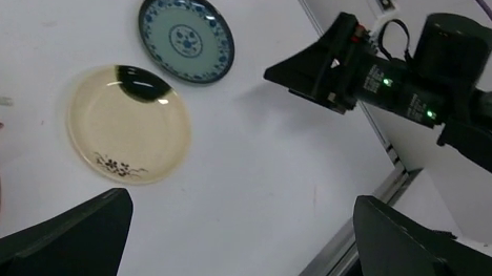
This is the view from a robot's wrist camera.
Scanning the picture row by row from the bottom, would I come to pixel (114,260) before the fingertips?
yes
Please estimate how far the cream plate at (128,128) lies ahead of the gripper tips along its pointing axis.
10.3 inches
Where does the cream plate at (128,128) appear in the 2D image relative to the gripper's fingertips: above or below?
above
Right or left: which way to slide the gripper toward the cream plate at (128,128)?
left
